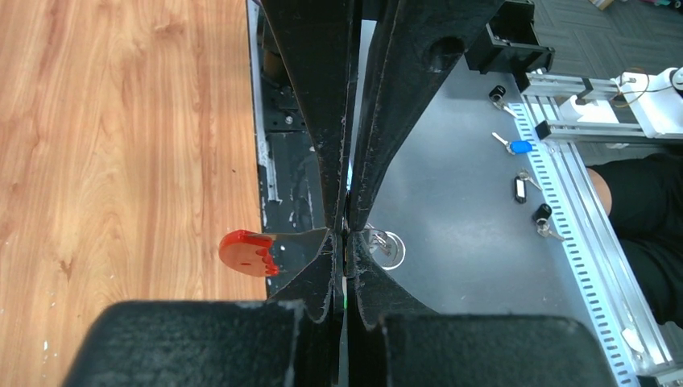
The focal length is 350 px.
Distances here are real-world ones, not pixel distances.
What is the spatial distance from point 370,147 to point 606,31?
340.5cm

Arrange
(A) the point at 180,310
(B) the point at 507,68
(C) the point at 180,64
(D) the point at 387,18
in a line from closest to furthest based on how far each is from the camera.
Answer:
(A) the point at 180,310
(D) the point at 387,18
(C) the point at 180,64
(B) the point at 507,68

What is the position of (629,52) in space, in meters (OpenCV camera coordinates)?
(2.102, -1.080, 2.570)

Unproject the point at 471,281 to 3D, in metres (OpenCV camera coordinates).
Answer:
(0.173, 0.118, 0.484)

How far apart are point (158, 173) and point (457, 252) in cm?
41.1

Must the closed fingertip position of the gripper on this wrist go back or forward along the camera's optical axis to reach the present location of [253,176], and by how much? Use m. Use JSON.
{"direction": "forward", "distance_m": 0.310}

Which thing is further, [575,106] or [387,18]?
[575,106]

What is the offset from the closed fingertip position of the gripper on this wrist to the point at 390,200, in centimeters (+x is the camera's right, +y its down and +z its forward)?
(6.2, -1.2, 35.0)

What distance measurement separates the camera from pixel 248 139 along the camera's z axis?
18.83 inches

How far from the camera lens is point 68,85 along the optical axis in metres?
0.44

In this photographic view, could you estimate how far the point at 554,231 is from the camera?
559 millimetres

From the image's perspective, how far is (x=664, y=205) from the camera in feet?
2.44

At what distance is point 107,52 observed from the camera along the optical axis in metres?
0.47

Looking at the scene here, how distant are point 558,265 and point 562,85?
0.38 m

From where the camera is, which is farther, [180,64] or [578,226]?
[578,226]

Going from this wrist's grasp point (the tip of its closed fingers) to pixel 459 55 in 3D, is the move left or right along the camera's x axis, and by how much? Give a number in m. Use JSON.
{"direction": "right", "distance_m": 0.026}

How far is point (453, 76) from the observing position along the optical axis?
642 mm

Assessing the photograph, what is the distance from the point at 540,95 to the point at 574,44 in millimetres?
2259

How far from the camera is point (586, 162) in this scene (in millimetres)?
735

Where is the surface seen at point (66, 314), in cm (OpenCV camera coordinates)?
(-28.2, 11.8, 34.5)

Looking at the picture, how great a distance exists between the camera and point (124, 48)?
480mm

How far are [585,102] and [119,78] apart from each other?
0.84m

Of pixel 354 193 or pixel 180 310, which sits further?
pixel 354 193

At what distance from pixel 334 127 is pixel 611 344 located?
0.62 metres

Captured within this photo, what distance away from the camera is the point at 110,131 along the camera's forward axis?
0.43m

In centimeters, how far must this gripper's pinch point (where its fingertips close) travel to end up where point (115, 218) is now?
35.8

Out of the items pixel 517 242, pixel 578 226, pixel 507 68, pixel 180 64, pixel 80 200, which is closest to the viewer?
pixel 80 200
